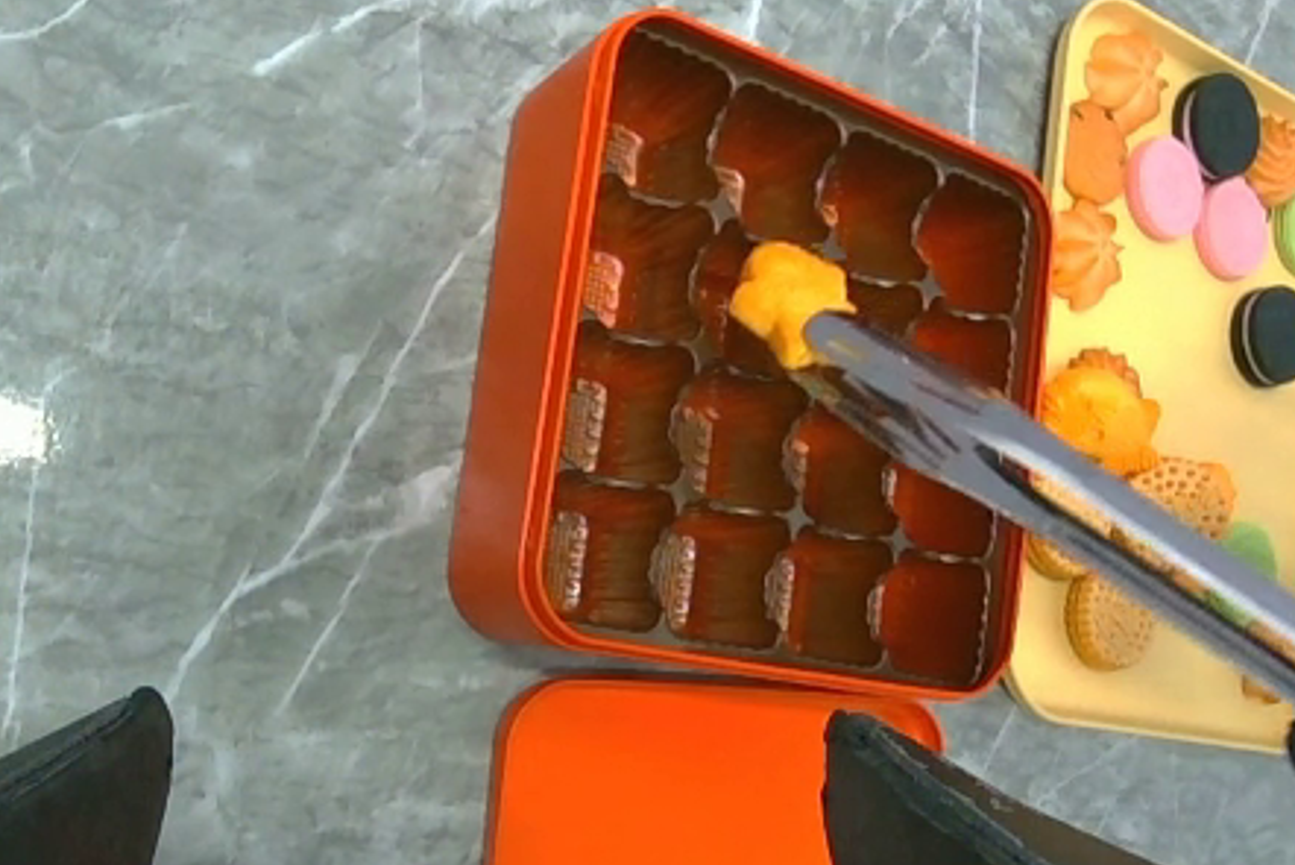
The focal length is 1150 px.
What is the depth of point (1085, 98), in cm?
48.1
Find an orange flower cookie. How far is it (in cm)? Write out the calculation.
Location: (1085, 262)
Edges: (1086, 203), (1086, 309)
Size in pixels = 309 - 203 = 106 px
True size: about 4.3 cm
Distance from the camera = focal length * true size / size in pixels = 1150 * 4.3 / 106 = 46.7 cm
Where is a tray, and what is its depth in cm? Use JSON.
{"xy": [1281, 441], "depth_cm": 54.8}
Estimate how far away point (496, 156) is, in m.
0.365
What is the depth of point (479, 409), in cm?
35.4
